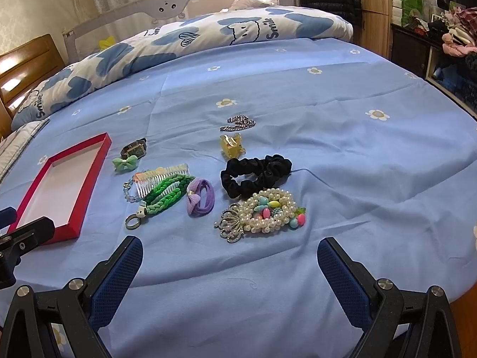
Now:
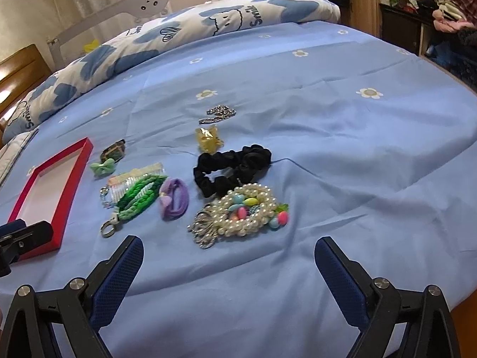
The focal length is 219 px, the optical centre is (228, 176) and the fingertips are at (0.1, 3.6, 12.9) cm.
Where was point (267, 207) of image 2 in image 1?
[289, 209]
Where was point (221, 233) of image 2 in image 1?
[248, 229]
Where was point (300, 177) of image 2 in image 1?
[315, 186]
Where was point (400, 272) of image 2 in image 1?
[396, 274]
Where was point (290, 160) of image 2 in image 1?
[308, 171]
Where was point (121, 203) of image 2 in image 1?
[148, 198]
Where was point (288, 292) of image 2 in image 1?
[304, 284]
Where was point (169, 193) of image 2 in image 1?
[197, 192]
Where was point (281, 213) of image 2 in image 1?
[300, 215]
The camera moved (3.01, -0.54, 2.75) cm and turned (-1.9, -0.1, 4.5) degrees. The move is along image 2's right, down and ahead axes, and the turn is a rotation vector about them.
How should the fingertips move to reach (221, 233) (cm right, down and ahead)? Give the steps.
In image 1: (248, 229)
Lens distortion: small
Corrected for the turn = (248, 229) rotated by (1.9, 0.1, -4.5) degrees = (252, 220)
Shift in x = 252 - 221 = 31 px
Pixels from centre = 252 - 228 = 24 px
Depth = (focal length · move right - pixels from centre · move ahead) / shift = (219 · 3.01 - 24 · 2.75) / 31 = (659.19 - 66) / 31 = 593.19 / 31 = 19.1 cm
Right of the camera = (x - centre x) · depth / focal length = (221 - 228) · 19.1 / 219 = -0.6 cm
Down from the camera = (y - centre y) · depth / focal length = (233 - 176) · 19.1 / 219 = 5.0 cm
From the fingertips = (right, down, depth) - fingertips = (-0.6, 5.0, 19.1) - (0.1, 3.6, 12.9) = (-0.7, 1.4, 6.2) cm
Between the fingers? no
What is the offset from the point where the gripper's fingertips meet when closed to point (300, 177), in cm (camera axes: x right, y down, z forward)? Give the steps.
In image 1: (315, 186)
Lens distortion: too large to triangulate
Estimated depth ≈ 21.7 cm
Right of the camera ≈ 7.4 cm
Down from the camera ≈ 0.2 cm
From the fingertips = (right, down, depth) - fingertips = (7.4, 0.2, 21.7) - (0.1, 3.6, 12.9) = (7.3, -3.4, 8.8) cm
Between the fingers? no
